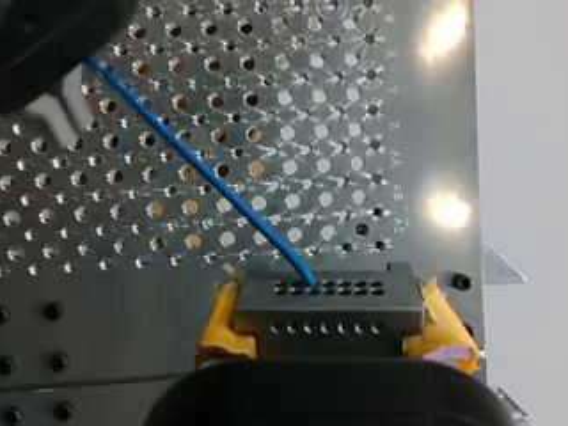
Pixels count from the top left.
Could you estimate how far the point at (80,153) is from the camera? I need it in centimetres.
roughly 31.4 cm
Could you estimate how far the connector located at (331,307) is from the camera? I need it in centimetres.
roughly 11.4 cm
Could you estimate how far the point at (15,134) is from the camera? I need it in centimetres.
roughly 31.3 cm
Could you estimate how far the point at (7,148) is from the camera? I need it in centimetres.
roughly 31.7 cm
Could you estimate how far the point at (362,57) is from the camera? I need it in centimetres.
roughly 31.1 cm
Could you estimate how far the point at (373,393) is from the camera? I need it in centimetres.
roughly 7.7 cm
